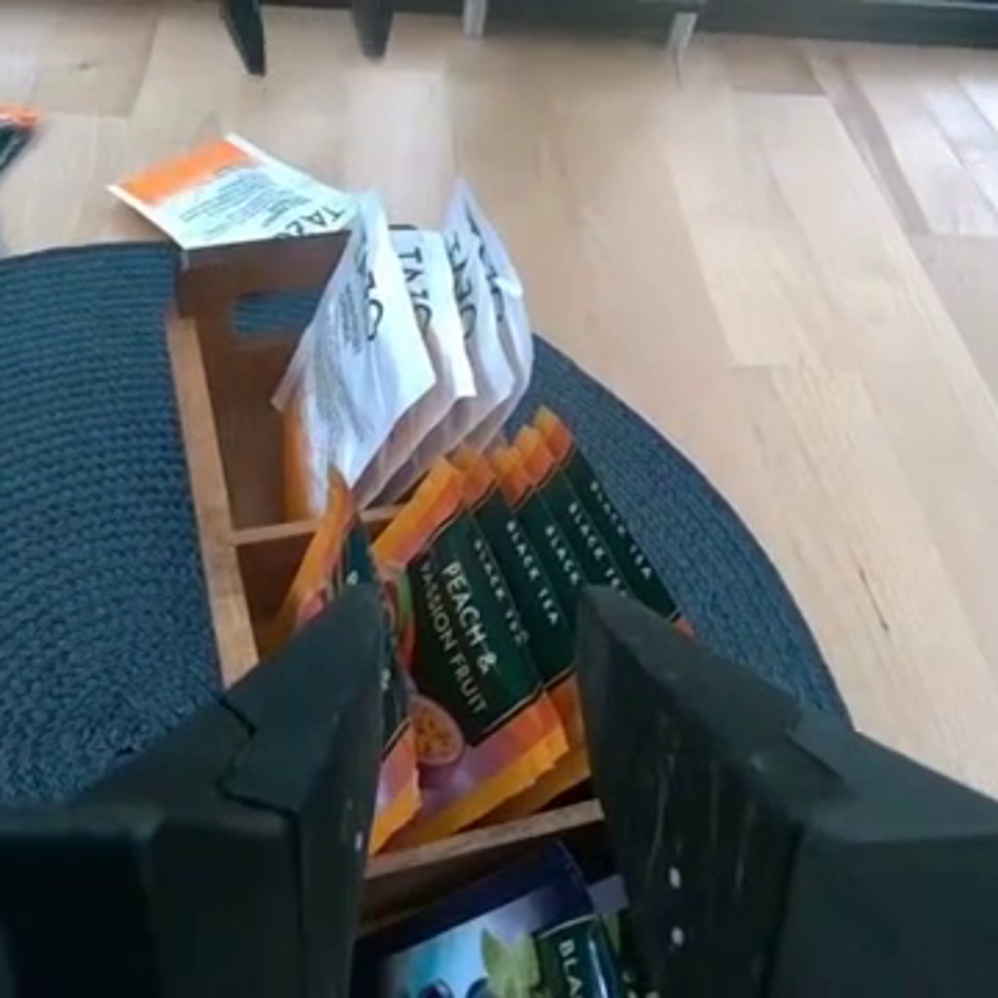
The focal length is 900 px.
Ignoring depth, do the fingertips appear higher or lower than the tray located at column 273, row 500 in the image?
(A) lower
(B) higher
A
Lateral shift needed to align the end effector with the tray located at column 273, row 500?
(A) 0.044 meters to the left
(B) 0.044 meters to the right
A
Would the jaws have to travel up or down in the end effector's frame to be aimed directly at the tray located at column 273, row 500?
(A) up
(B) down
B
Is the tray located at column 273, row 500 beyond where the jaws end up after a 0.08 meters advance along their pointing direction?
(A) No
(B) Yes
B
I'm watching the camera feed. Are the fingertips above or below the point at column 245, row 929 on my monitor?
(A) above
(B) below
A
